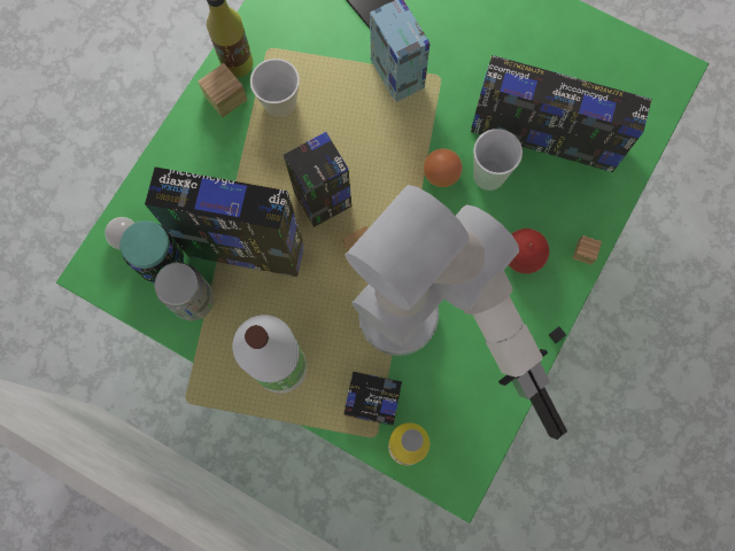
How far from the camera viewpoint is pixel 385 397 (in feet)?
4.562

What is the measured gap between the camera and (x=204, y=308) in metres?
1.415

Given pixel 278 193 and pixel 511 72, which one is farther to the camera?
pixel 511 72

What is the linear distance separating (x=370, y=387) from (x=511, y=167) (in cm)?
44.4

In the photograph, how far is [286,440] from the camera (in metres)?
2.004

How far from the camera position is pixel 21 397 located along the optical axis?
141.4cm

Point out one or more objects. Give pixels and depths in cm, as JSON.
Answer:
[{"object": "ball", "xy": [442, 168], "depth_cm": 144.6}, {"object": "cup", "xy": [276, 86], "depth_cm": 154.5}, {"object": "box", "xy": [227, 220], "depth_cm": 120.0}, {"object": "jar", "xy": [149, 248], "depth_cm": 137.1}]

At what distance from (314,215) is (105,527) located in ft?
3.301

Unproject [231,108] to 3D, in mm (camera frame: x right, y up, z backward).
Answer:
(-245, 301, -1535)

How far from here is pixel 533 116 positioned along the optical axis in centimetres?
139.8

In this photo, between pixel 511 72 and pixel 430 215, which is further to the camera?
pixel 511 72

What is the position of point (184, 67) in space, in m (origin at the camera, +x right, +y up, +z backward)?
(-0.481, 0.547, -2.234)

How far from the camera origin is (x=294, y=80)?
1498mm

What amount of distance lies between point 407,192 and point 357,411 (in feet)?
1.639

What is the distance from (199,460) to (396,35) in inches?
43.89

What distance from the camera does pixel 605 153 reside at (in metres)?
1.444

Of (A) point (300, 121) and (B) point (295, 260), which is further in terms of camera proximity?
(A) point (300, 121)

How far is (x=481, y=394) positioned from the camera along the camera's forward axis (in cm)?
141.9
